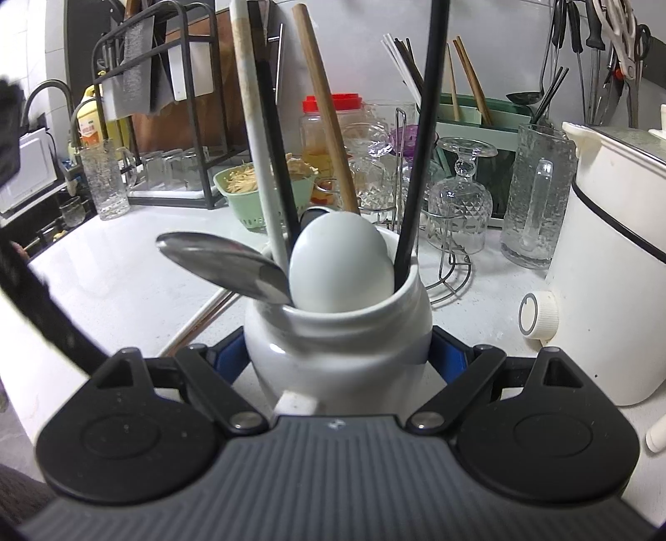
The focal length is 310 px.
**Question:** The red-lidded jar at (313, 135) and pixel (565, 333): which of them is farther from the lens?
[A] the red-lidded jar at (313, 135)
[B] pixel (565, 333)
**Answer:** [A]

**Question:** Report the depth value at pixel (323, 53).
[A] 69.5 centimetres
[B] 41.6 centimetres
**Answer:** [B]

**Question:** Compared to pixel (453, 125), how much farther from the lens is the black dish rack at (167, 104)?
[A] 42.7 centimetres
[B] 17.1 centimetres
[C] 10.8 centimetres
[D] 27.0 centimetres
**Answer:** [C]

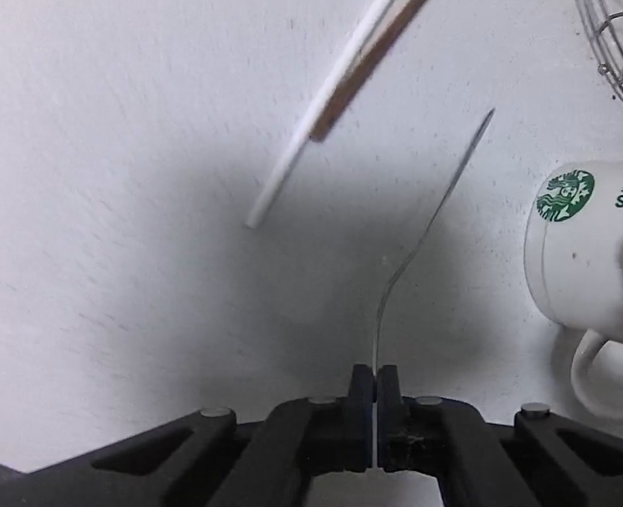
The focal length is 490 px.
**Question:** Pixel (181, 488) and the thin metal utensil at (435, 214): which of them is farther from the lens?
[A] the thin metal utensil at (435, 214)
[B] pixel (181, 488)
**Answer:** [A]

**Question:** Report the depth value at the white chopstick at (356, 42).
[A] 15.4 centimetres
[B] 26.0 centimetres
**Answer:** [A]

**Question:** Compared to pixel (479, 45), how much farther from the lens is pixel (599, 152)?
[A] 7.1 centimetres
[B] 4.9 centimetres
[C] 15.0 centimetres
[D] 10.3 centimetres
**Answer:** [B]

